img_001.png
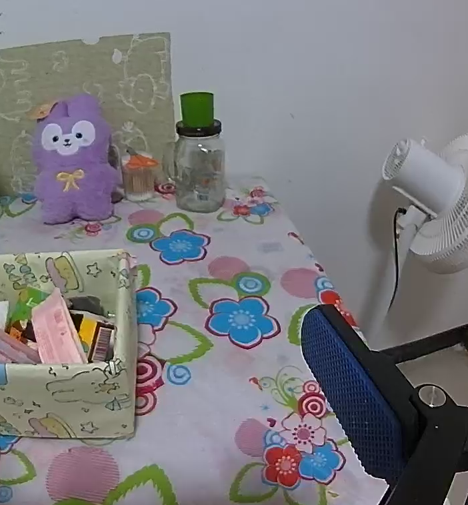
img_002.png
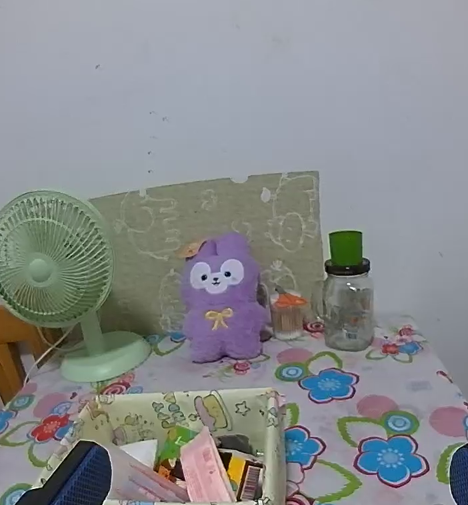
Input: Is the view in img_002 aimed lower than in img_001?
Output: No.
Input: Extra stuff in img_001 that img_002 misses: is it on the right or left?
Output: Right.
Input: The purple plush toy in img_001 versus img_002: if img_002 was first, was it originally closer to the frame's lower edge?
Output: Yes.
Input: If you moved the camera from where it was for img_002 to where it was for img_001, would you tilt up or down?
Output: Down.
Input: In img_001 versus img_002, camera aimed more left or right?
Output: Right.
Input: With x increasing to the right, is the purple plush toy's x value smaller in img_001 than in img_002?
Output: Yes.
